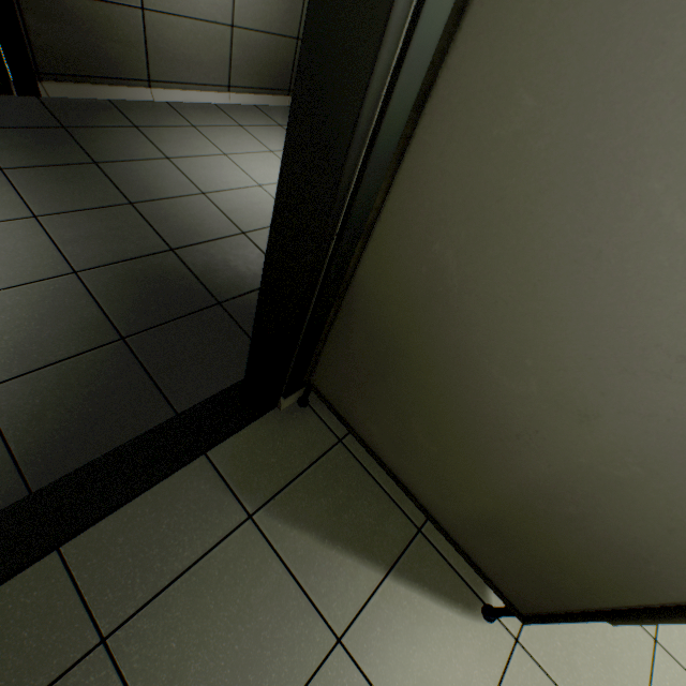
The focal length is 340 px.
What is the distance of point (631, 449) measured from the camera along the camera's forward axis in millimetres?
728

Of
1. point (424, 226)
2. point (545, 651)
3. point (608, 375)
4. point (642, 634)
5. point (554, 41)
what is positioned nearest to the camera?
point (554, 41)

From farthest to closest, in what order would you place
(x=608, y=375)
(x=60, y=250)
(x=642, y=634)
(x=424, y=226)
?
(x=60, y=250) > (x=642, y=634) > (x=424, y=226) > (x=608, y=375)

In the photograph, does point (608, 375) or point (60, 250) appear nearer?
point (608, 375)

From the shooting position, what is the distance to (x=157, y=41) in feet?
9.61

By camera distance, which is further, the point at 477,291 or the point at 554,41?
the point at 477,291

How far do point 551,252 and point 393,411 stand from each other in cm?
71

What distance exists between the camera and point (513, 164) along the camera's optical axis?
2.18ft

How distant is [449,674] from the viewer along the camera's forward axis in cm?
118

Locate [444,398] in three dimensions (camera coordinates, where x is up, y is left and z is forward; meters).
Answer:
(-0.17, -0.30, 1.03)

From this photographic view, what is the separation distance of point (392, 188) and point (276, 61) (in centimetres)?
403

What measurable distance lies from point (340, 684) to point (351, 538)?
41 cm

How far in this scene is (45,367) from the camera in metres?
1.41

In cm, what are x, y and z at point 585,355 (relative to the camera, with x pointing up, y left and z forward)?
(-3, -51, 71)

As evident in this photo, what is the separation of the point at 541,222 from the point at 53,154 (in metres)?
2.99

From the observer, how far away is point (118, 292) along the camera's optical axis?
5.74 feet

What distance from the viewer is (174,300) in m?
1.82

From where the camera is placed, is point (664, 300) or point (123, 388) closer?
point (664, 300)

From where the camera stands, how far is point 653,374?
649 millimetres

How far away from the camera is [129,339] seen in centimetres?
160

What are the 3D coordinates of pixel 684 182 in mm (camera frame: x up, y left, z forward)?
(245, -522, 524)

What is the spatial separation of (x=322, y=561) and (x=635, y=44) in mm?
1555

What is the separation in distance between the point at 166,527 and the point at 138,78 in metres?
3.68
